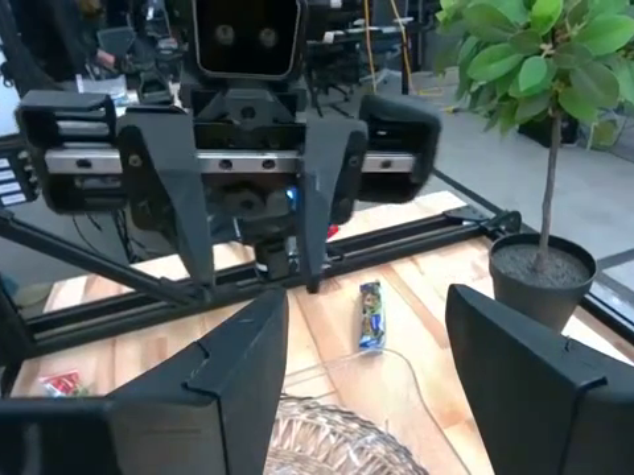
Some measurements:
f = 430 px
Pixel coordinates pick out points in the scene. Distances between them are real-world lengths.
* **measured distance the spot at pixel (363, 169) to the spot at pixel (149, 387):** 18.1 centimeters
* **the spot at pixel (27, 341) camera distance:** 58.9 centimeters
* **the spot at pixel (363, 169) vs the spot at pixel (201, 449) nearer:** The spot at pixel (201, 449)
